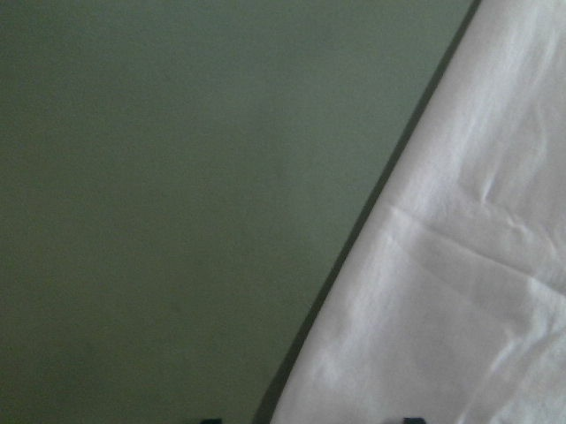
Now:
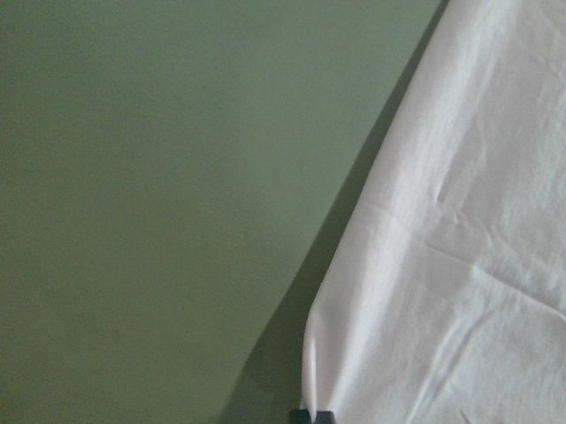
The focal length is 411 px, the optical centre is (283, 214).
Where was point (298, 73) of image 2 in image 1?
[316, 52]
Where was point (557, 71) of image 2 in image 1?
out of view
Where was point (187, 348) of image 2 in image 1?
[179, 367]
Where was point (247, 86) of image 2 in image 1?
[257, 65]
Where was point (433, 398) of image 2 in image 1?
out of view
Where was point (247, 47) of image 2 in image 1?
[258, 22]
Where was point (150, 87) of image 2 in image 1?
[148, 67]
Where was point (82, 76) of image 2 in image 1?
[74, 54]
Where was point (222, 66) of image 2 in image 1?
[229, 43]
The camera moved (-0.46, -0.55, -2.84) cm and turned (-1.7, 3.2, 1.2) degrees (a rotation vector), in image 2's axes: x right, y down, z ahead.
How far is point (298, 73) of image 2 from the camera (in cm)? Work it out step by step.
Match in image 1: (316, 52)
Lens distortion: small
With the camera's turn undone = (316, 52) rotated by (1.7, -3.2, -1.2) degrees = (290, 38)
Shift in y = 38 - 73 = -35 px
Pixels from centre = 38 - 214 = -176 px
Depth = (focal length × move down - pixels from centre × move ahead) / shift = (411 × (-0.55) - (-176) × (-2.84)) / (-35) = (-226.05 - 499.84) / (-35) = -725.89 / (-35) = 20.7 cm
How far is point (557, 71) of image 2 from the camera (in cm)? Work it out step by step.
Match in image 1: out of view, so can't triangulate
Depth ≈ 21.3 cm
